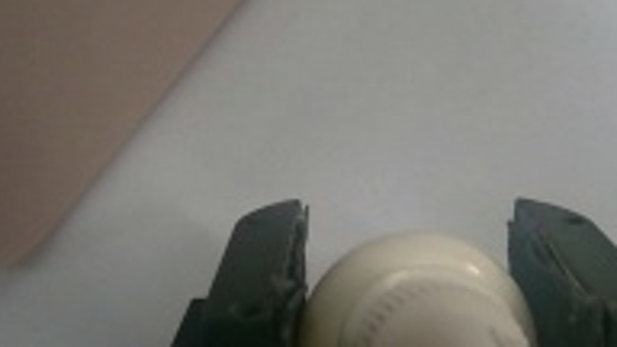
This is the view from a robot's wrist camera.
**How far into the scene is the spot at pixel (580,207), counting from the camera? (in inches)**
Around 5.7 in

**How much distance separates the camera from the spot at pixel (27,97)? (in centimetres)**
Around 14.9 cm

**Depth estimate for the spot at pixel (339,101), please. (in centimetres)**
Around 14.9 cm

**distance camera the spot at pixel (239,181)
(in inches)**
Around 5.7 in

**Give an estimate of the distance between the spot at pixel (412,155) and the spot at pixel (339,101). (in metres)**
Around 0.019 m

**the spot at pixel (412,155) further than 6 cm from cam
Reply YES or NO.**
YES

